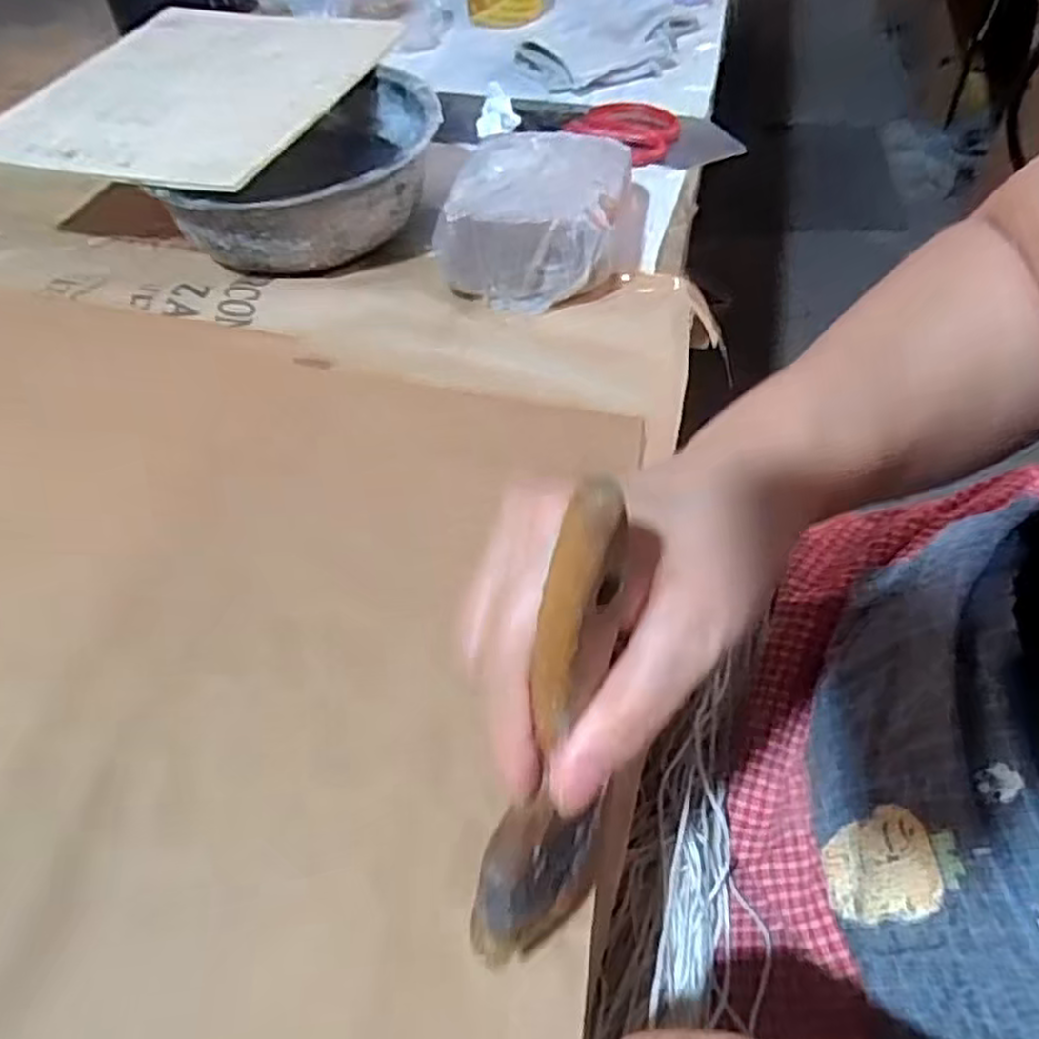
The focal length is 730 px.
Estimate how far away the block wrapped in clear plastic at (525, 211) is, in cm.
51.8
